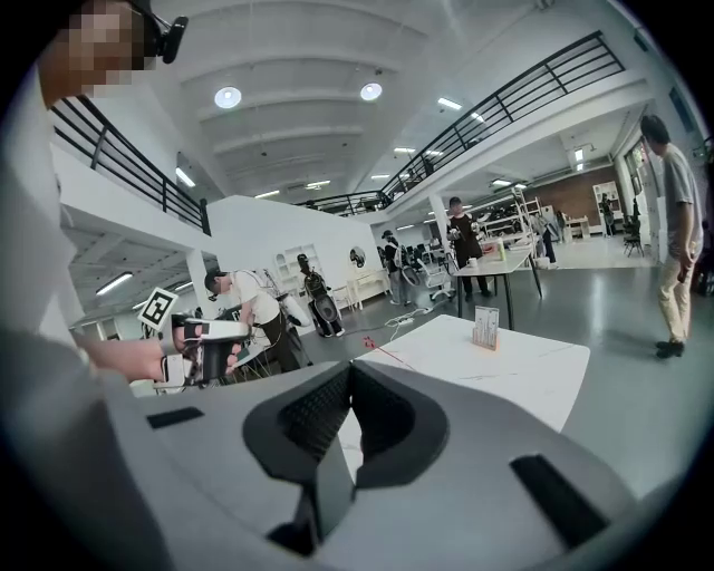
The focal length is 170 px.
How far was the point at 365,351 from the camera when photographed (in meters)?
2.147

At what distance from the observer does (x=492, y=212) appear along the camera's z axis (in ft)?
10.017

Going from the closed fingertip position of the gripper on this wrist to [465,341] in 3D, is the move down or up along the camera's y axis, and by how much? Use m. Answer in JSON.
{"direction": "down", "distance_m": 0.185}

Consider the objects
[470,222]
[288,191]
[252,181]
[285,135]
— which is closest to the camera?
[470,222]

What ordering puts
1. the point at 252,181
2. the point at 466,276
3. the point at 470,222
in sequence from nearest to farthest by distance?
the point at 466,276 < the point at 470,222 < the point at 252,181

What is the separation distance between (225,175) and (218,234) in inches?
146.07

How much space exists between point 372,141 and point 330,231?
4.611 m

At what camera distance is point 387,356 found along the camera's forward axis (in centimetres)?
68.4

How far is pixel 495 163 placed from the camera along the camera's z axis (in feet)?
8.091

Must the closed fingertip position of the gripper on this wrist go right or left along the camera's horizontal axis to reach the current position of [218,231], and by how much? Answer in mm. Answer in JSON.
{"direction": "left", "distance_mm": 3191}

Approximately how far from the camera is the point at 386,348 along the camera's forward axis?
0.744m

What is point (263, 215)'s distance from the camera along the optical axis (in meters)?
3.569

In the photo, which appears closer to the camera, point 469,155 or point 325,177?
point 469,155

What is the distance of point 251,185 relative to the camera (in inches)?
237.23

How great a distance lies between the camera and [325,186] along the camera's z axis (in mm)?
7997

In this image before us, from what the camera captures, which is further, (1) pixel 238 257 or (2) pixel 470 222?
(1) pixel 238 257

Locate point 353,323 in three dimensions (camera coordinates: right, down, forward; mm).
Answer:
(-46, 836, 3253)

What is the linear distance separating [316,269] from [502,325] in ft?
11.885

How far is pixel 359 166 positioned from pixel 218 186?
589.7 centimetres

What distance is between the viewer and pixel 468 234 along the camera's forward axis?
220.7 centimetres

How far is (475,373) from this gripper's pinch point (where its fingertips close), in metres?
0.532

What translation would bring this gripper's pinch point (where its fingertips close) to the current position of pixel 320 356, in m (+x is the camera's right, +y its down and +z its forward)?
(-0.508, 1.059, 2.249)

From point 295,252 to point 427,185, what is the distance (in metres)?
3.960

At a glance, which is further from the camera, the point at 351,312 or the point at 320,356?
the point at 351,312

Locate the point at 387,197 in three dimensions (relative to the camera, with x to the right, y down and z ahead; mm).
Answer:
(1278, -3318, 6218)

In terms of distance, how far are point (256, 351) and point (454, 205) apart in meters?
3.132

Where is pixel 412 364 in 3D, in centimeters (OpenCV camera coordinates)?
(21.3, 31.0, 57.8)
